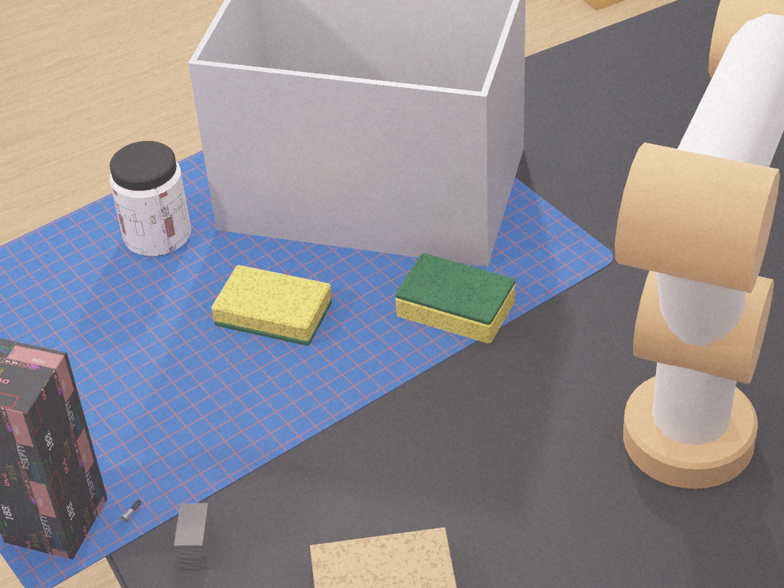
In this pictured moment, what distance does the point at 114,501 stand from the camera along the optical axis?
1.425 meters

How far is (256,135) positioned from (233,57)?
11.7 centimetres

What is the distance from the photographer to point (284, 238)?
1.673m

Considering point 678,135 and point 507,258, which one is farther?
point 678,135

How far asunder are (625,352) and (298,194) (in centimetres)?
37.6

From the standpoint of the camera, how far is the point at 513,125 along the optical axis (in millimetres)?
1665

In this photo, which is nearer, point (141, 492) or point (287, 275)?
point (141, 492)

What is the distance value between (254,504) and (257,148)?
15.11 inches

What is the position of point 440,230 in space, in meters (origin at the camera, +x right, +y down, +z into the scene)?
(0.050, -0.065, 1.608)

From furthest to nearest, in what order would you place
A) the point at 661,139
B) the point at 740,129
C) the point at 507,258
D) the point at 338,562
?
the point at 661,139 > the point at 507,258 > the point at 338,562 > the point at 740,129

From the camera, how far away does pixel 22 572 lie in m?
1.372

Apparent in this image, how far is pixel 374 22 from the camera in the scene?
1.688 meters

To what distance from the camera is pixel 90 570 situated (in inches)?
87.44

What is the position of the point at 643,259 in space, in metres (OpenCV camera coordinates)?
(0.183, -0.025, 1.131)

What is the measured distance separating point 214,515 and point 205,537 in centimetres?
5.3

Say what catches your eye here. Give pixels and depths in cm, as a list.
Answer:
- box (44, 453): 128.8 cm
- jar (149, 198): 160.1 cm

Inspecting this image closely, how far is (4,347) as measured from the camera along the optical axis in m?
1.300

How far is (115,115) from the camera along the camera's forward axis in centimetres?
299.5
